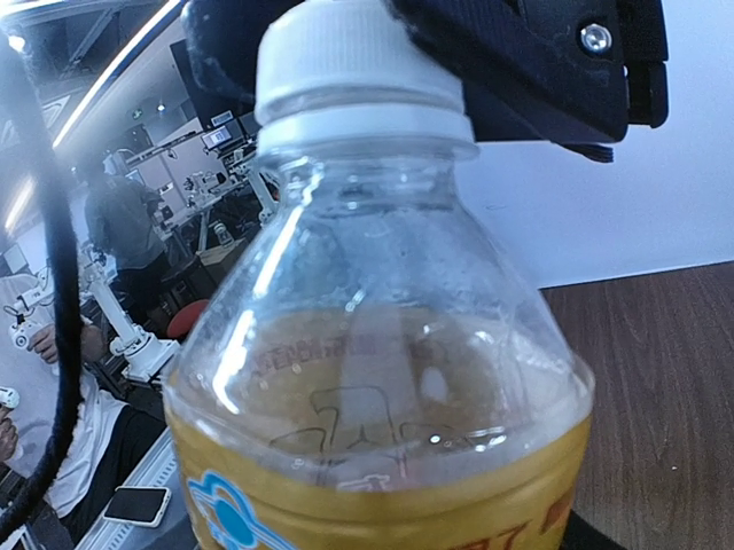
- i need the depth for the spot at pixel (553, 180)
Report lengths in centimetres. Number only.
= 58.8
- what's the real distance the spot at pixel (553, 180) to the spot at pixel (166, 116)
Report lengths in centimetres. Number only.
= 406.3
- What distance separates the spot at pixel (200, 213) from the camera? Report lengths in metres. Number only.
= 3.321
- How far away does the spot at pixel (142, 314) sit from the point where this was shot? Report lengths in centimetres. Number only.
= 253.2
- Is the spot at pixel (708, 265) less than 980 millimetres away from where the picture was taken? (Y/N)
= Y
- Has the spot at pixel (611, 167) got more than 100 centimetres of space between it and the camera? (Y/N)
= N
